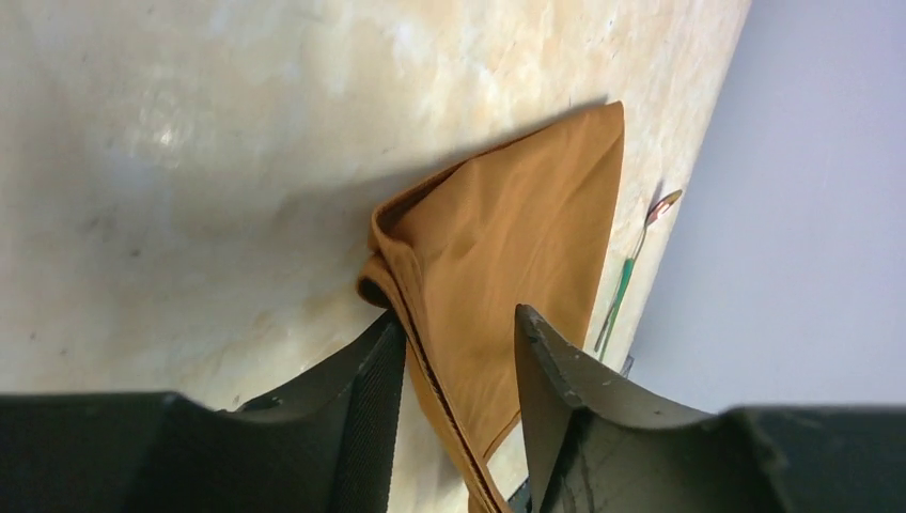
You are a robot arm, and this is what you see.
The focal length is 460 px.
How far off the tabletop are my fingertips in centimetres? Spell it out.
four centimetres
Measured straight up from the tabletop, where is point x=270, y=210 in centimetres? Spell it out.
zero centimetres
